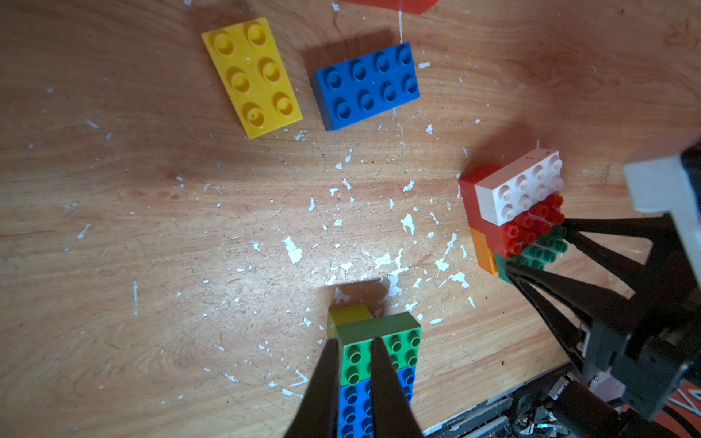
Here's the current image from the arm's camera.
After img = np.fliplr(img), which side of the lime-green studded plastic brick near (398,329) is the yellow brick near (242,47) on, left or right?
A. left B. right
B.
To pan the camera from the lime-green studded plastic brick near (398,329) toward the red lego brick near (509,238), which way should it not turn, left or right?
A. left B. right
A.
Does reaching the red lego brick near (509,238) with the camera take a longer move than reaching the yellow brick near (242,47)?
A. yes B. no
A.
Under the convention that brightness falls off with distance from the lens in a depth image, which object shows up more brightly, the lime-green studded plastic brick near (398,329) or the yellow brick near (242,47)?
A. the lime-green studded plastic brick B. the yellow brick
B.
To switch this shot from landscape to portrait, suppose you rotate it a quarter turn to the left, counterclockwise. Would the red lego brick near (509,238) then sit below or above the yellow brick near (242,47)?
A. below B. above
B.
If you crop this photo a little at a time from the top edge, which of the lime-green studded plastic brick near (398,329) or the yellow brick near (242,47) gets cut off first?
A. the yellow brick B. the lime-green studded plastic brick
A.
